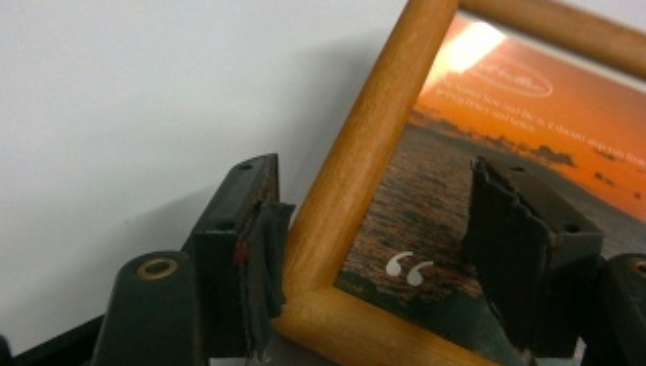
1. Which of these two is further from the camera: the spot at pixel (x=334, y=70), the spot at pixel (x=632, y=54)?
spot at pixel (x=334, y=70)
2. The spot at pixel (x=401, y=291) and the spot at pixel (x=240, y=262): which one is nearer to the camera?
spot at pixel (x=240, y=262)
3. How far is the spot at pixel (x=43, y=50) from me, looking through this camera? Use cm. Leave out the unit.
14.0
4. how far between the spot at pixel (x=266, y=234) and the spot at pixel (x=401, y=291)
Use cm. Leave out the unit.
3.5
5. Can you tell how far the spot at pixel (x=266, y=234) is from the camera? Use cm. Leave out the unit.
8.4
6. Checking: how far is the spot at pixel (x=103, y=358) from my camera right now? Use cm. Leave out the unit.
5.2
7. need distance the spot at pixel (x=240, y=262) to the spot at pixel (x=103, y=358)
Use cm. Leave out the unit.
2.4
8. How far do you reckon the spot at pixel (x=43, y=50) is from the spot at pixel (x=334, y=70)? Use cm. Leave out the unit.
9.7
